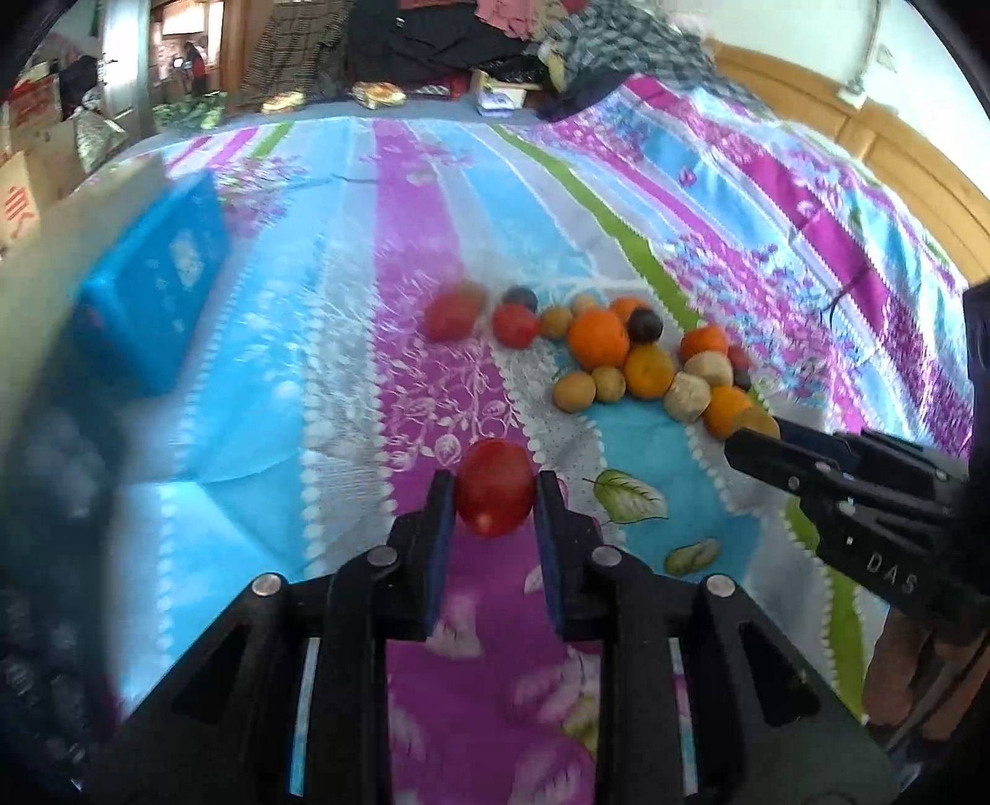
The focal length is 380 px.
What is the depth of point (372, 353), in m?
0.215
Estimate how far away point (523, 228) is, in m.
0.358
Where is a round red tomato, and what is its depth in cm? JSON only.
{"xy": [493, 487], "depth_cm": 10.9}
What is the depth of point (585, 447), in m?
0.200
